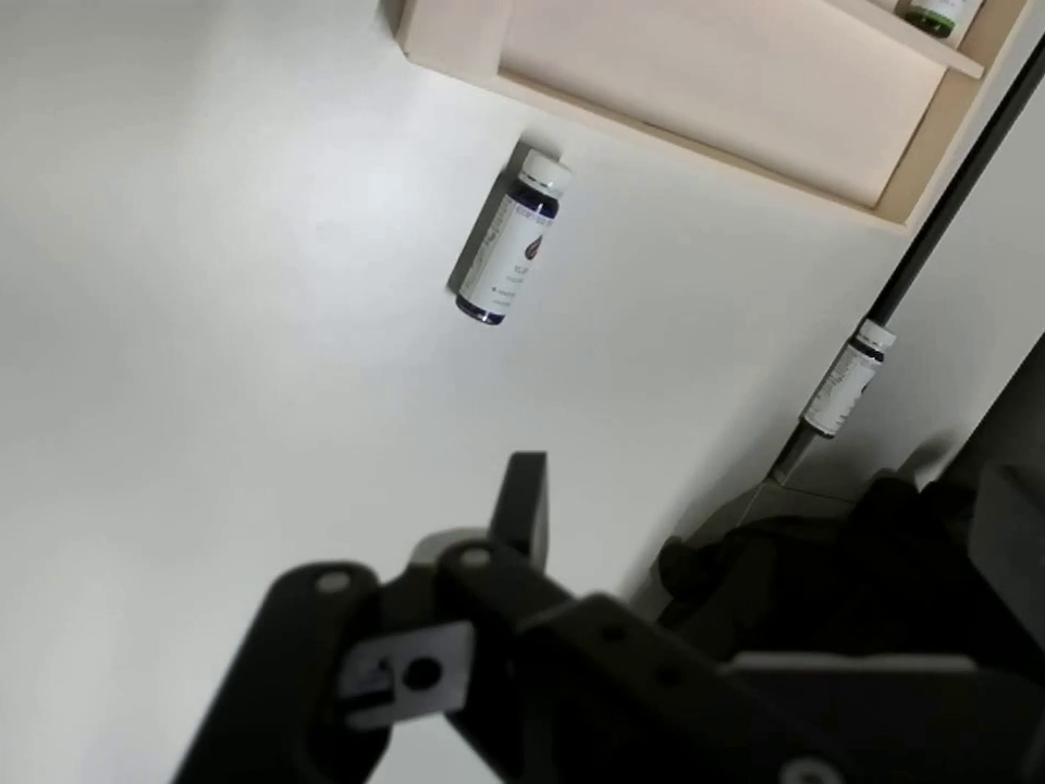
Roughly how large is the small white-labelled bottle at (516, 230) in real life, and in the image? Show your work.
Real size ≈ 7.9 cm
Endpoints: (474, 318), (552, 159)
Size in the image = √((552 − 474)² + (318 − 159)²) = 177 px
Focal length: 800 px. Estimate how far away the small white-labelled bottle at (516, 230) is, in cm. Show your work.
Distance = focal length × real size / size in the image = 800 × 7.9 / 177 = 35.7 cm
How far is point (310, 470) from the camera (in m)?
0.389
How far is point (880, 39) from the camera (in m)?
0.397
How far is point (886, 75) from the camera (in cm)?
40.9
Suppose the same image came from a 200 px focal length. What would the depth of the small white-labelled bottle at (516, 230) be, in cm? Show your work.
Distance = focal length × real size / size in the image = 200 × 7.9 / 177 = 8.9 cm
